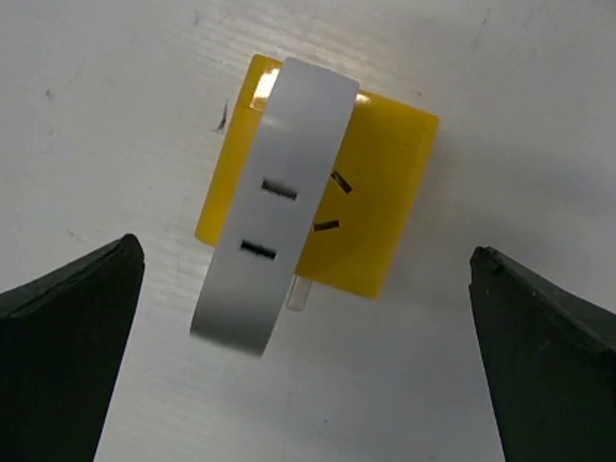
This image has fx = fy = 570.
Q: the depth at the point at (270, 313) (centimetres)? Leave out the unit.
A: 11.7
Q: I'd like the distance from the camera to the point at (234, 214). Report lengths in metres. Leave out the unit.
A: 0.112
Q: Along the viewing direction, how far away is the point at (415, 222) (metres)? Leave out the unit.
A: 0.227
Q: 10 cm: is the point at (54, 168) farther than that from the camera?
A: Yes
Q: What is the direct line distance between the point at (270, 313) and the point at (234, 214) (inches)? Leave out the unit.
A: 0.9
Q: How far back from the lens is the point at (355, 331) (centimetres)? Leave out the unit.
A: 23.6
